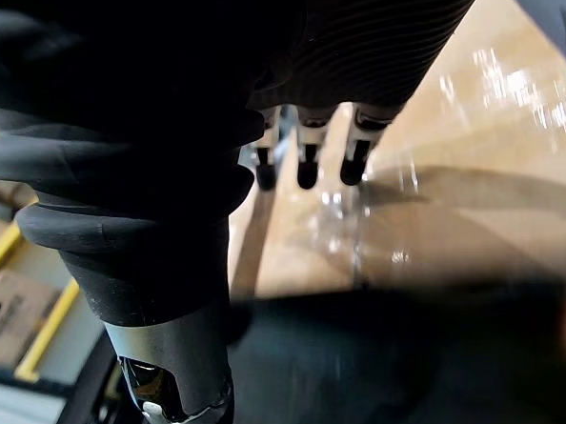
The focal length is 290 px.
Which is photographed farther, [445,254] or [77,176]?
[445,254]

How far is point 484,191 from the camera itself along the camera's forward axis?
0.521ft

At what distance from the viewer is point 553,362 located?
0.317ft

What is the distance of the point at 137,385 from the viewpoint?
0.254 ft

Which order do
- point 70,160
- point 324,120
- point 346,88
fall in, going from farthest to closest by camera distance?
point 324,120, point 346,88, point 70,160

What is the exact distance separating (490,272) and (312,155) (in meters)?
0.105

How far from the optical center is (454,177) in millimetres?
172

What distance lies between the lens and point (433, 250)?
161 mm

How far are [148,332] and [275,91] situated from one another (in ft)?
0.274

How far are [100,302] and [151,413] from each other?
0.137 ft

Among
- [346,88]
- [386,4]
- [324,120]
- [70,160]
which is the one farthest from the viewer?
[324,120]

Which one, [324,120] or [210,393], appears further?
[324,120]

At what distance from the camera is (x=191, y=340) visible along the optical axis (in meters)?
0.077

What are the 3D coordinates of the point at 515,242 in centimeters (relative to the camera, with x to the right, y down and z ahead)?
(10.9, 1.4, 13.8)

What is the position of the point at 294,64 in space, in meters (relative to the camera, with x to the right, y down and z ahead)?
(0.003, -0.043, 0.086)

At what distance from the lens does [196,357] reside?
3.17 inches

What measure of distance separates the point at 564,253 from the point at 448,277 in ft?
0.148

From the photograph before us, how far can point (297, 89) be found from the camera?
98mm

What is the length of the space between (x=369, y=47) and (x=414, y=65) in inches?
0.76

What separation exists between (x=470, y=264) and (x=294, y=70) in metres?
0.127

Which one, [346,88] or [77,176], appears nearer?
[77,176]

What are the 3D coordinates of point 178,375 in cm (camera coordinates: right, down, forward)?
(-3.0, 4.8, 7.9)

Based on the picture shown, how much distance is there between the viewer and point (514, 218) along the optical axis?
0.472 feet
